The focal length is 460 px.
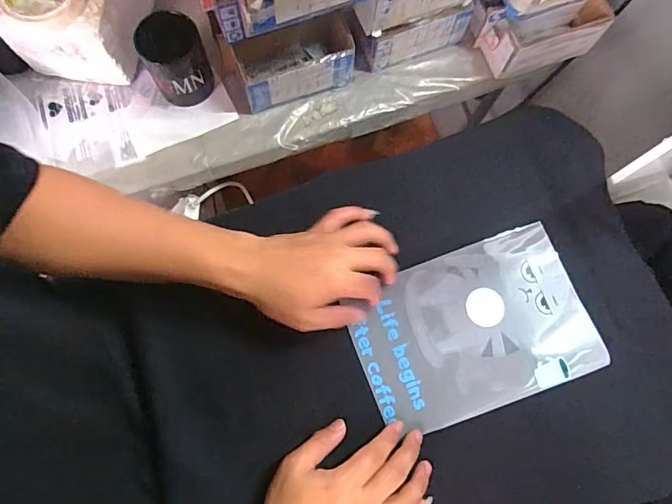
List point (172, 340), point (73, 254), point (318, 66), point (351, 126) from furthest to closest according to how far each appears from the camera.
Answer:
point (351, 126) > point (318, 66) > point (172, 340) > point (73, 254)

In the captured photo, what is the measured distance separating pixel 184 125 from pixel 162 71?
0.077 meters

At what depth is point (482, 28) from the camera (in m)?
0.664

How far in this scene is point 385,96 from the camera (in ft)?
2.218

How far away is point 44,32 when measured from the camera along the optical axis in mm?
575

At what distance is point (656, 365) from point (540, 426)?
0.134 meters

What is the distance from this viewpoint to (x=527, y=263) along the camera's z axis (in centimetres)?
48.5

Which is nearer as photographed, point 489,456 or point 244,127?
point 489,456

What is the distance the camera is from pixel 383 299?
47.4cm

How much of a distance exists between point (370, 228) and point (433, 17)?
0.364 m

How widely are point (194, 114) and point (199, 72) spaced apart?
5.9 cm

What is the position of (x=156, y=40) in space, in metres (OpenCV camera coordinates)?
(-0.240, -0.282, 0.613)

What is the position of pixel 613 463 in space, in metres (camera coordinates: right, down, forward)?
(0.271, 0.206, 0.448)

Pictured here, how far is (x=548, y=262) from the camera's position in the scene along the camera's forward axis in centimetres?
48.4

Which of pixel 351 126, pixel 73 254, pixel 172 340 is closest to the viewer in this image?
pixel 73 254

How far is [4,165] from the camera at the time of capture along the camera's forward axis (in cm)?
36.0

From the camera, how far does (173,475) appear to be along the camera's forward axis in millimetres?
430

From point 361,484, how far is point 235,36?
530 mm

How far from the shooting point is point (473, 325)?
473 millimetres

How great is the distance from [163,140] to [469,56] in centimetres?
47.6

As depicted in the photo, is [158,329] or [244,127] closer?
[158,329]

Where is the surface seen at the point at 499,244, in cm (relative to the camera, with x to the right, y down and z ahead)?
(17.5, -0.8, 49.2)

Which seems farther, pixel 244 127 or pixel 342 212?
pixel 244 127
